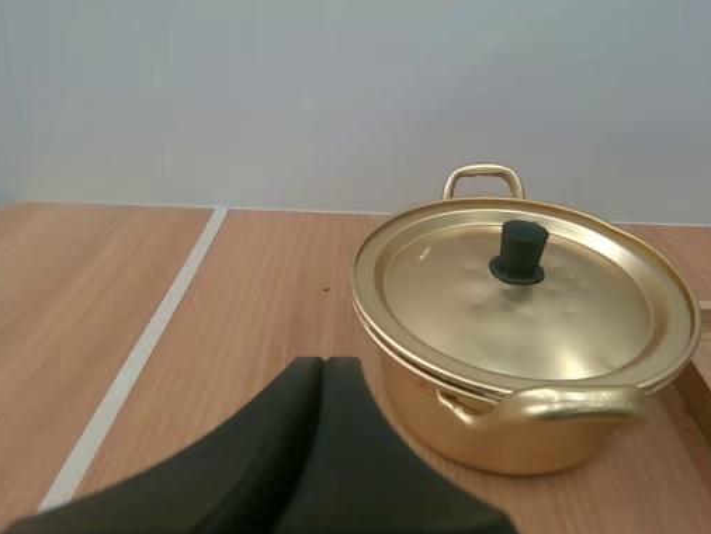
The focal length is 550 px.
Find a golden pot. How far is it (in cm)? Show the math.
Position in the image: (526, 322)
Opposite edges: (360, 248), (642, 402)
Size in pixels = sqrt((642 - 360)^2 + (402 - 248)^2) = 321 px
Actual size ≈ 15.5 cm
Depth = focal length * actual size / size in pixels = 550 * 15.5 / 321 = 26.6 cm
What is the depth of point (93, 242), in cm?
43.3
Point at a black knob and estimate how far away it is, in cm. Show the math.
Position in the image: (523, 238)
Opposite edges: (515, 284), (522, 222)
Size in pixels = sqrt((522 - 515)^2 + (284 - 222)^2) = 62 px
Actual size ≈ 3.1 cm
Depth = focal length * actual size / size in pixels = 550 * 3.1 / 62 = 27.5 cm
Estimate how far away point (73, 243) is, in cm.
43.0
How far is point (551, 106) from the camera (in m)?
0.431
